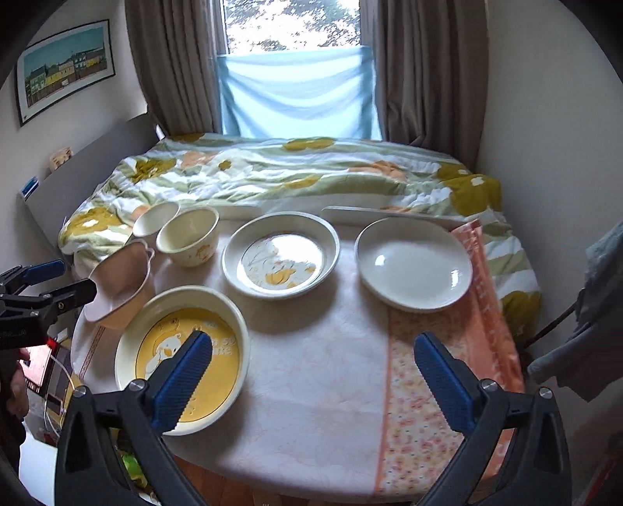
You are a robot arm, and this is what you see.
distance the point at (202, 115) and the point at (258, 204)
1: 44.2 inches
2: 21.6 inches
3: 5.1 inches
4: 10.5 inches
1
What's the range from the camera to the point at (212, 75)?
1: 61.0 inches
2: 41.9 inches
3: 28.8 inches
2
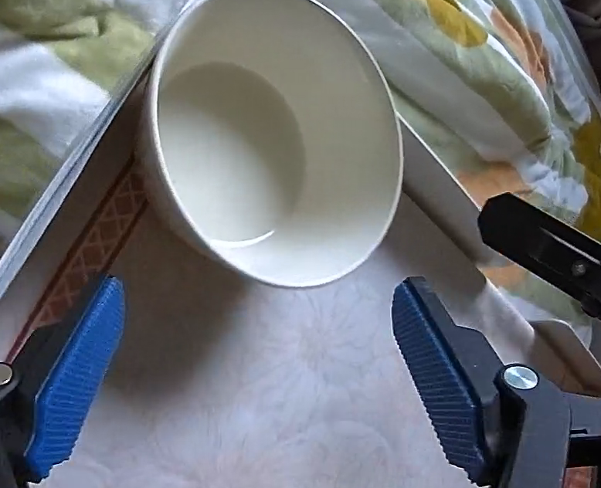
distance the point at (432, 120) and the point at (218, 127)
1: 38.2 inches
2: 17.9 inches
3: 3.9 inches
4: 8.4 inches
2
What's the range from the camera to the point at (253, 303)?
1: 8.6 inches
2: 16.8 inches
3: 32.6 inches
1
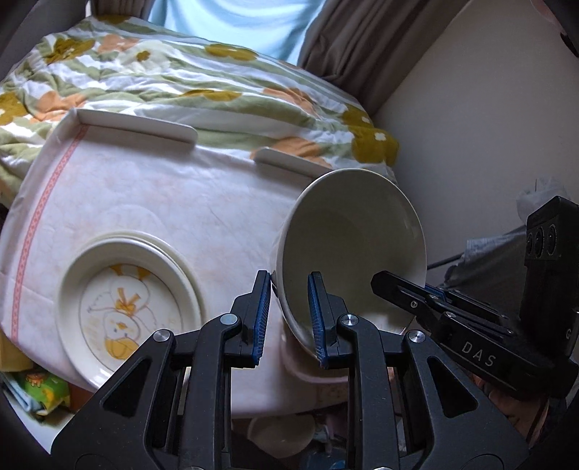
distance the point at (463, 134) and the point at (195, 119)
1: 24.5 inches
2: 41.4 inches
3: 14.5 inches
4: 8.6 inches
2
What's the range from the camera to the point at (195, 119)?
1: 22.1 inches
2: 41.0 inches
1
